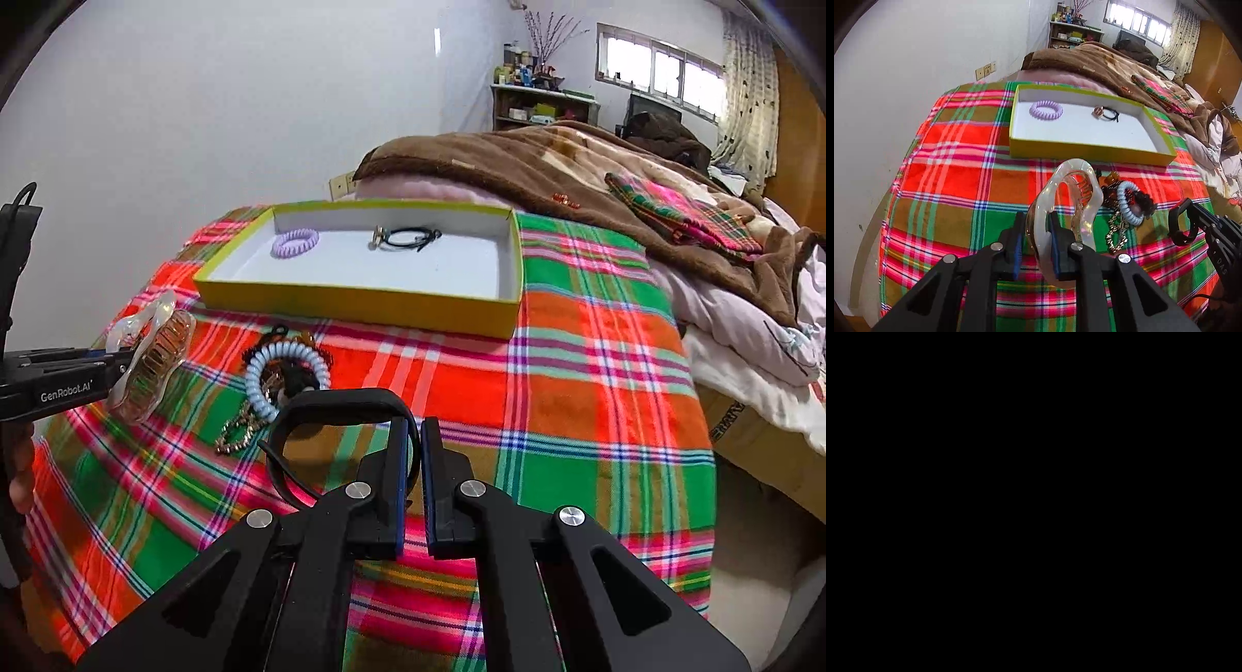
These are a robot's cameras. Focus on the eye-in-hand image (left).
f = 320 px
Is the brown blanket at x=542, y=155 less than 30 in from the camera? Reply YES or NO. YES.
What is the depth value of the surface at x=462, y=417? Around 17.1 cm.
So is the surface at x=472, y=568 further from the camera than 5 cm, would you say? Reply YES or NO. YES.
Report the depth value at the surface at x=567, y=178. Around 51.9 cm.
